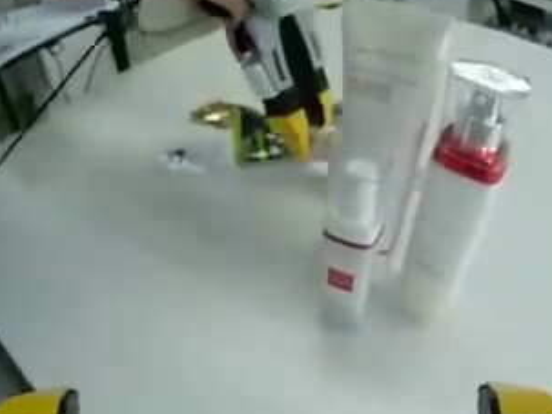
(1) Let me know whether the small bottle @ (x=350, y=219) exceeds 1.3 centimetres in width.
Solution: Yes.
